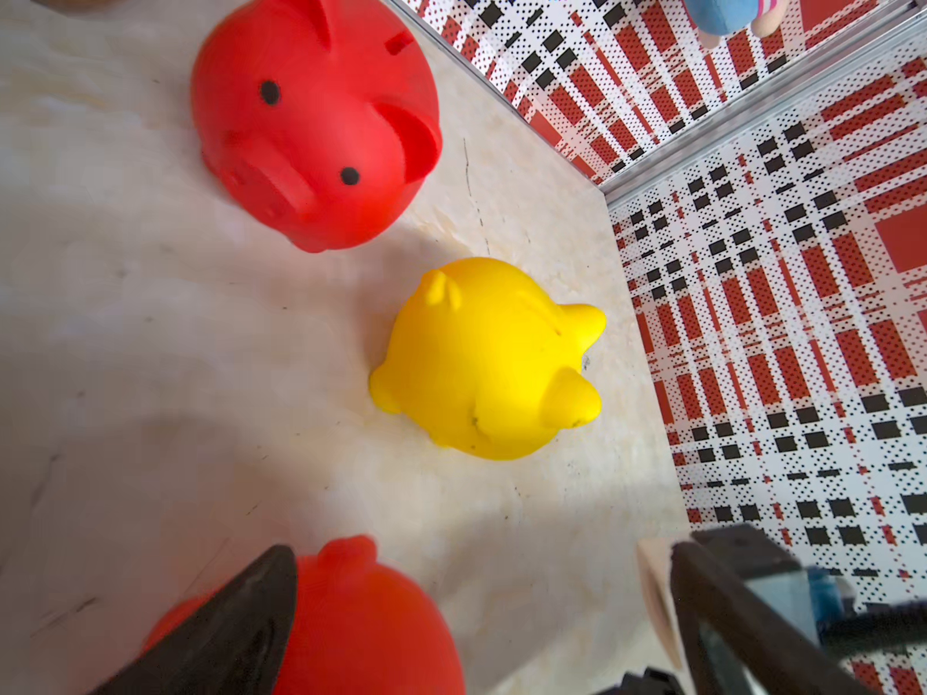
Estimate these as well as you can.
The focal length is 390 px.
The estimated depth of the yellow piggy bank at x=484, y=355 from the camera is 19.0 cm.
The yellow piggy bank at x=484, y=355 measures 11.5 cm across.
